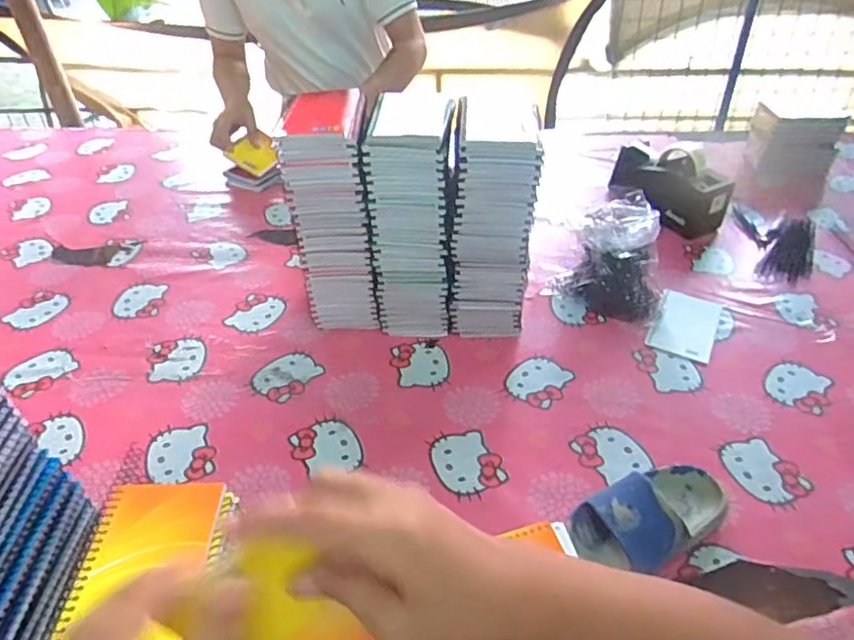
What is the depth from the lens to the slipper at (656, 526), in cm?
56.4
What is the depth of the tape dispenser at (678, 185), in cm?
100.9
